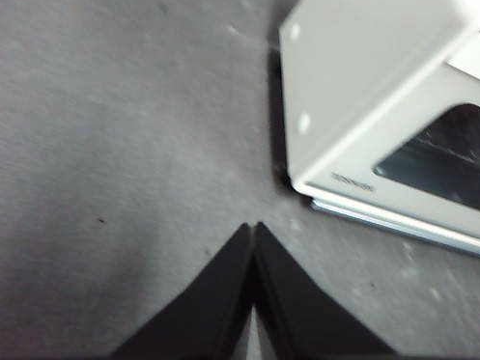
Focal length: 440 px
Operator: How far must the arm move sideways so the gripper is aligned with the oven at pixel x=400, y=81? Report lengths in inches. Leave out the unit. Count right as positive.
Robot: +3.4
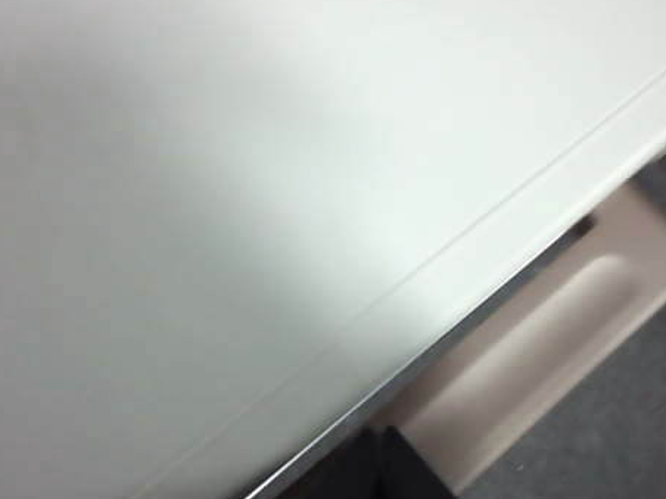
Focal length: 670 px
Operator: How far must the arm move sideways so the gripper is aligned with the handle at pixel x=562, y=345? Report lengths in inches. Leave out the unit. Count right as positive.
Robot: +1.5
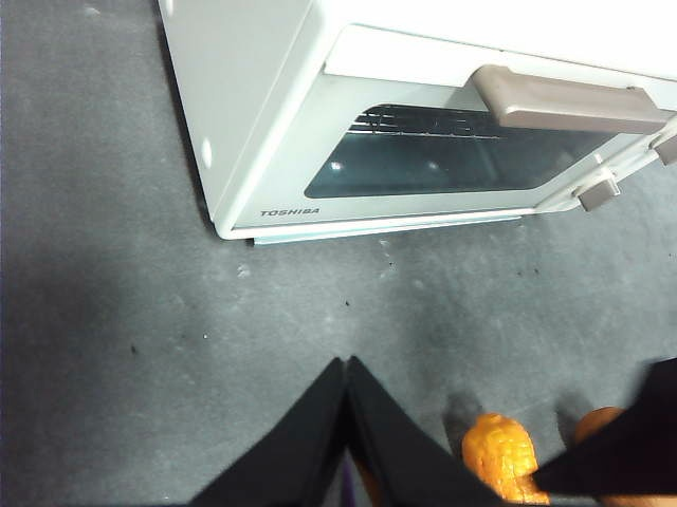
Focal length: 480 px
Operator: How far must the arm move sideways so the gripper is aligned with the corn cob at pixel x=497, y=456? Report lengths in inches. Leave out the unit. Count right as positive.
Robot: +3.8
